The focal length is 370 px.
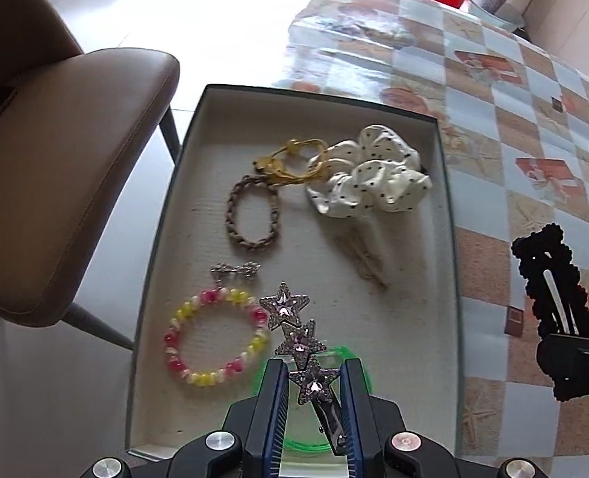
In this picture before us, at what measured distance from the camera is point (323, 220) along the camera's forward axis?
287 millimetres

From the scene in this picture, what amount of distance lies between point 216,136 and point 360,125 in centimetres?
12.9

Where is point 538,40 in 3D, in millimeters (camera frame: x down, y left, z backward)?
(-1000, -1141, -1321)

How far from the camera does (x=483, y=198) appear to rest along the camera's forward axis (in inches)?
12.63

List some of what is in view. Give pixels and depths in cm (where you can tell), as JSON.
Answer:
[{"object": "shallow white tray", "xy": [449, 249], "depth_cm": 26.2}, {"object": "pink-and-yellow bead bracelet", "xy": [214, 337]}, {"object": "braided brown bracelet", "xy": [250, 219]}, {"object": "polka-dot scrunchie", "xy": [367, 177], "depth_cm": 26.3}]

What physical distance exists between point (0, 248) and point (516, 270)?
0.597 metres

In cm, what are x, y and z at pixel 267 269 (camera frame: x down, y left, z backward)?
(2.2, 1.9, -26.6)

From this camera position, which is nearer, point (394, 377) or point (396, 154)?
point (394, 377)

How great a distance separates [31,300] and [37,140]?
0.830ft

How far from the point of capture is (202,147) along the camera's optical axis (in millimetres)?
307

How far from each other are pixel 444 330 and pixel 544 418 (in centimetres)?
13.1

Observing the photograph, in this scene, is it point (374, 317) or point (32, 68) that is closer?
point (374, 317)

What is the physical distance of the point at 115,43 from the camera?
1.217 m

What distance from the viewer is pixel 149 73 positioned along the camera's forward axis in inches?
20.81

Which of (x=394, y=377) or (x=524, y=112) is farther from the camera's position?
(x=524, y=112)

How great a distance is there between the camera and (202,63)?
117.8 centimetres

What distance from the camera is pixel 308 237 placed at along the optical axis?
0.918ft

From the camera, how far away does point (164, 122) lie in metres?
0.681
